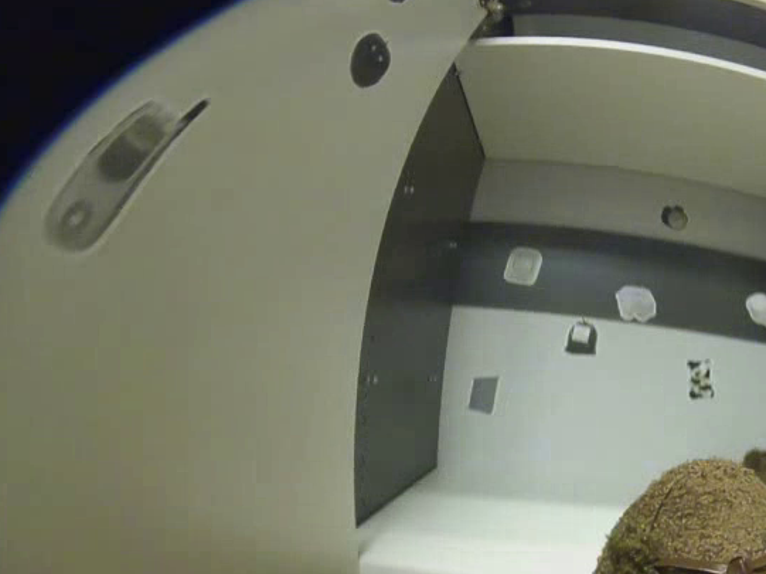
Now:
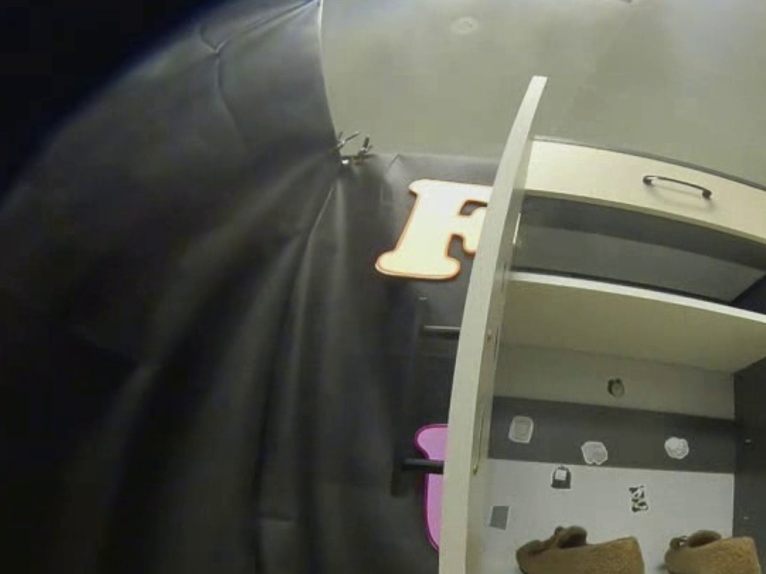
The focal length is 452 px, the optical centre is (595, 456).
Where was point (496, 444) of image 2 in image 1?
[483, 286]
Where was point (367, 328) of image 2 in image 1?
hidden
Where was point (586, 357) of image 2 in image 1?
[633, 173]
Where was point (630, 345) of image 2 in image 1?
[699, 153]
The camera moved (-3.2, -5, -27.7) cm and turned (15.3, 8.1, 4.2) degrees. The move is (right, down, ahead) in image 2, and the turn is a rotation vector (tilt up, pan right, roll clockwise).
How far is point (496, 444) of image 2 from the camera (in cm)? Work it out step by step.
Same point in image 1: (483, 286)
Lens distortion: too large to triangulate
Depth ≈ 75.4 cm
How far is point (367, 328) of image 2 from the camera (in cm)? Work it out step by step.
Same point in image 1: hidden, so can't triangulate
Depth ≈ 76.1 cm
